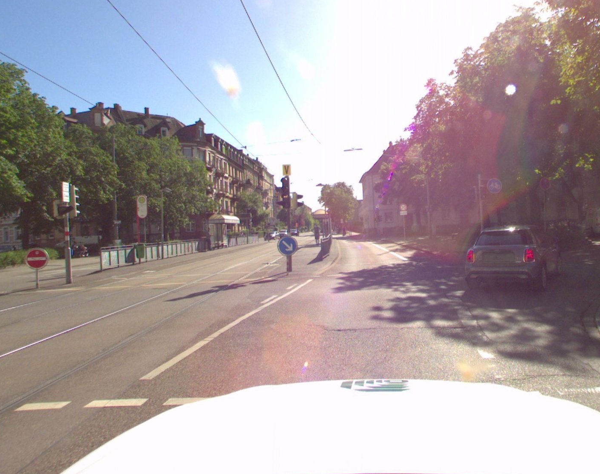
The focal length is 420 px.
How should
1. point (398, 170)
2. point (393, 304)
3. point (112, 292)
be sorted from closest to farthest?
point (393, 304) < point (112, 292) < point (398, 170)

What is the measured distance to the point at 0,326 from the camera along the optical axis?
8560mm

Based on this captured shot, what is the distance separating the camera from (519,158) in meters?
19.7

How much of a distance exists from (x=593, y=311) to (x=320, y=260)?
496 inches

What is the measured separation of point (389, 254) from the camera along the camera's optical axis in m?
21.9

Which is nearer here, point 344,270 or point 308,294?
point 308,294

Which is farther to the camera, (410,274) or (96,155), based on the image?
(96,155)

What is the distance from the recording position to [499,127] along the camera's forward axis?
18312 millimetres

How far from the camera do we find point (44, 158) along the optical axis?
31640mm

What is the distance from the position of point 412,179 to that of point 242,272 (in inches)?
1482

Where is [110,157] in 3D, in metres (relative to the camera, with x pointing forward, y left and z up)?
(41.98, 17.04, 7.40)

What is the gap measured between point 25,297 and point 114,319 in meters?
5.76

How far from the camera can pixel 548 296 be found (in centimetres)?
755

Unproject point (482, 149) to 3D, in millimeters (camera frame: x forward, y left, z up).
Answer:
(23314, -11077, 5166)

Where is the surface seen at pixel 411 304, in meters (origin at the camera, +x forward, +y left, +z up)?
(7.73, -2.18, -1.28)

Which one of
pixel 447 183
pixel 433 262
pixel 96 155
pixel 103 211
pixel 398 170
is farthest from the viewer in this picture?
pixel 398 170

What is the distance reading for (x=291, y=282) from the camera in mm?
11987

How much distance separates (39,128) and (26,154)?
2.28 m

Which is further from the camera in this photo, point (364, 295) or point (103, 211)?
point (103, 211)

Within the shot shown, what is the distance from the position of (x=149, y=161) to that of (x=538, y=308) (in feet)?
143

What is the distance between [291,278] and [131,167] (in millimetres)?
35193

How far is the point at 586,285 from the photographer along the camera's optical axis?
8.33 meters

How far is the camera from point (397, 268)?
562 inches
